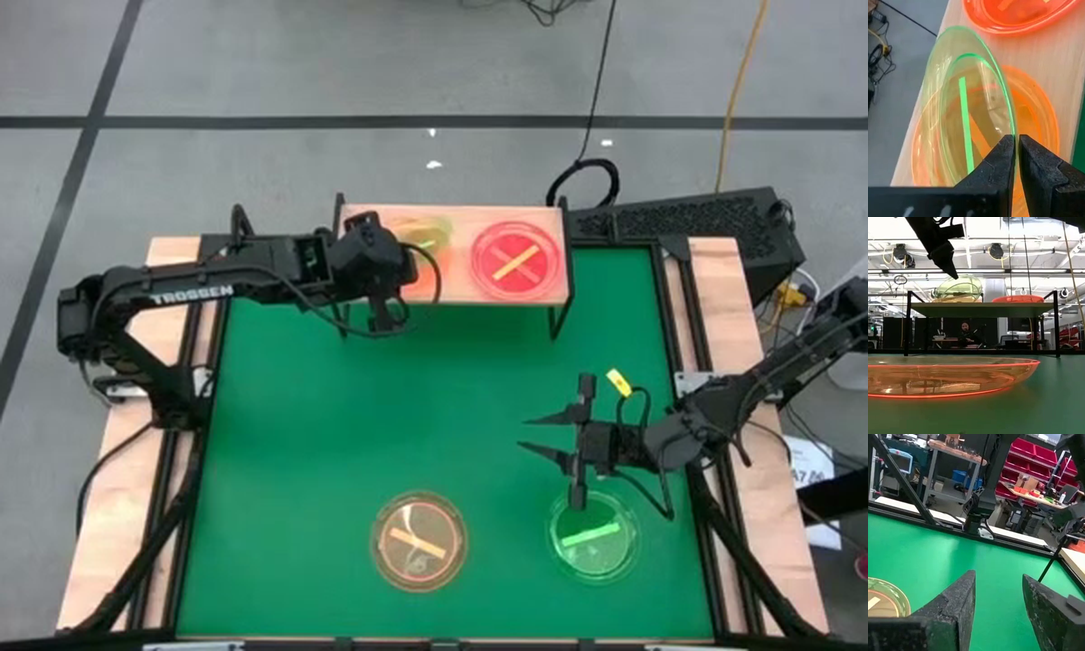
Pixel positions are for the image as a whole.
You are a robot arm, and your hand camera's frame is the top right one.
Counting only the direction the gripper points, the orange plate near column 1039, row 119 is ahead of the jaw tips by 64 millimetres.
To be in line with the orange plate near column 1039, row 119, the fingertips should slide 23 millimetres right.
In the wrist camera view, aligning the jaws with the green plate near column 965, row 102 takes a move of 38 millimetres left and 4 millimetres up.
